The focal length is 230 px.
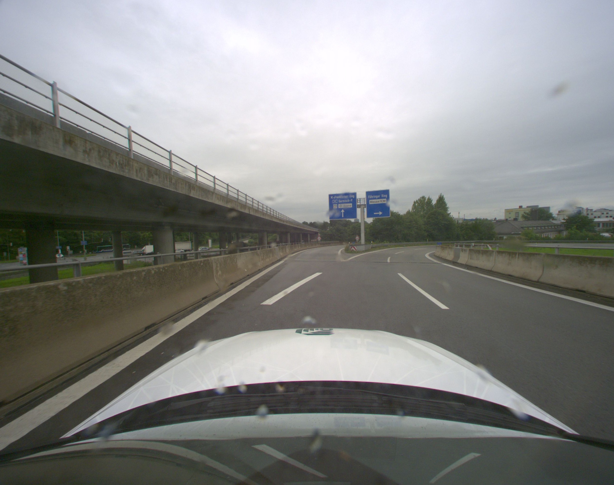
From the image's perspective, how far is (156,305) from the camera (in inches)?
171

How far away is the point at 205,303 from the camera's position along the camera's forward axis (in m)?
5.77

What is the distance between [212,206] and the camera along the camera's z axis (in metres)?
16.8

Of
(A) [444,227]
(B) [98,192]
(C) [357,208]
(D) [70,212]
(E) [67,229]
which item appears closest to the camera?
(D) [70,212]

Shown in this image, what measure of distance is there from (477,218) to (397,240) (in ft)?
106

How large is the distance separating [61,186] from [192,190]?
459 cm

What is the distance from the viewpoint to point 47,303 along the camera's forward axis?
2680cm

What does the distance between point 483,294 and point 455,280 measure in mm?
2539

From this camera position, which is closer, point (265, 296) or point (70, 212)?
point (265, 296)

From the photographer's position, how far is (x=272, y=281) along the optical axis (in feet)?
29.5

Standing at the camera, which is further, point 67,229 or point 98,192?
point 67,229

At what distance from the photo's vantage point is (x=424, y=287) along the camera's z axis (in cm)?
742

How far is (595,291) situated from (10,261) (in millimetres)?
121793

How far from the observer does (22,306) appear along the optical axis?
2557cm

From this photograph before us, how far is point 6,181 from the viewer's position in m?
7.19

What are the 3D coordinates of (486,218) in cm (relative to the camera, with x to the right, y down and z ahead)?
(4870, -623, 6387)

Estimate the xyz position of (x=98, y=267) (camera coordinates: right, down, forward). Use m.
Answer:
(-47.00, 5.72, 50.67)

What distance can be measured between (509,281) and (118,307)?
1146 centimetres

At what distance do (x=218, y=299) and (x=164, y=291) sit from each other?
1.76 metres

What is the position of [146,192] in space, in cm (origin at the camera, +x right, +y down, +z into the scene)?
(-768, -223, 1071)

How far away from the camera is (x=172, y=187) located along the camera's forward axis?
397 inches

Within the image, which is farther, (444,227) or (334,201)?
(444,227)

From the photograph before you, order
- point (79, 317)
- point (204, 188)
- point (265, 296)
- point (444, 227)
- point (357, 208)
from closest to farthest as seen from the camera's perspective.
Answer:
point (79, 317) → point (265, 296) → point (204, 188) → point (357, 208) → point (444, 227)
